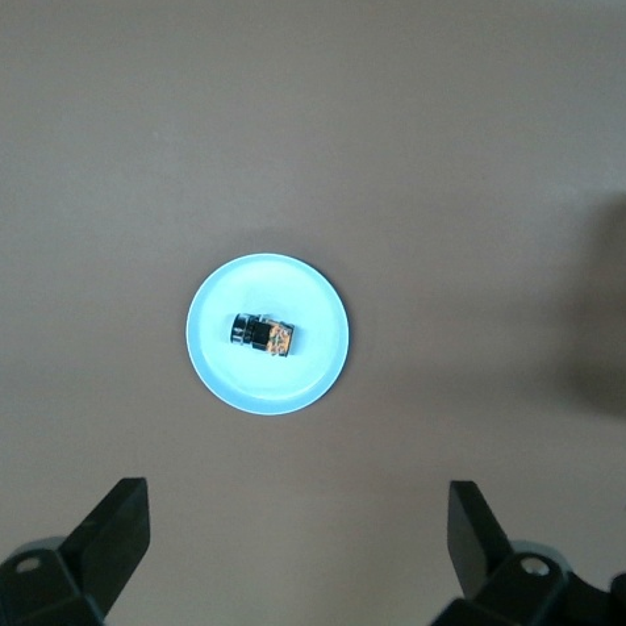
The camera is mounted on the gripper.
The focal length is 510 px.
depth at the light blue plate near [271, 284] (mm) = 586
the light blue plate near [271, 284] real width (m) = 0.19
